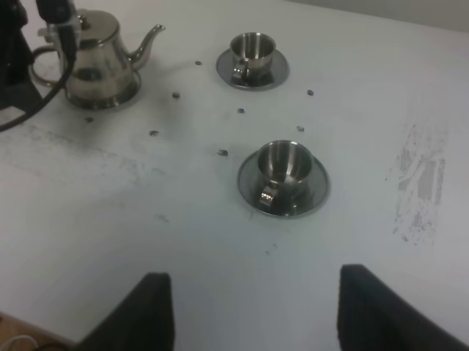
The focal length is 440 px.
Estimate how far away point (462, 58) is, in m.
0.610
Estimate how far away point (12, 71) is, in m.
0.395
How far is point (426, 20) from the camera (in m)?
0.670
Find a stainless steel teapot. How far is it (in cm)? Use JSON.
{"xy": [103, 80], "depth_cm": 51.5}
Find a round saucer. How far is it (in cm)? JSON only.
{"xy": [225, 66], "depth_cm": 59.1}
